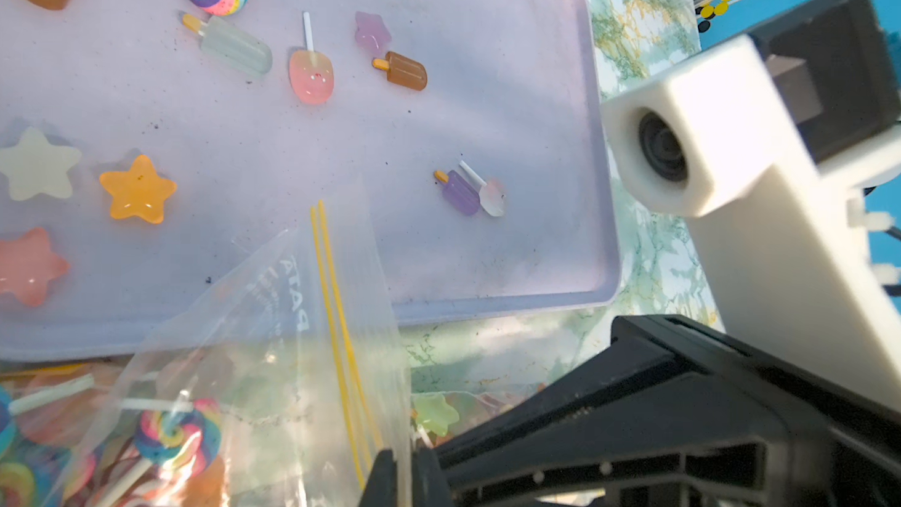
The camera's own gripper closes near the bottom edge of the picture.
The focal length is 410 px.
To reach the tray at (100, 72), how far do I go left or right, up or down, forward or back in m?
Head 0.106 metres left, 0.071 metres up and 0.094 metres forward.
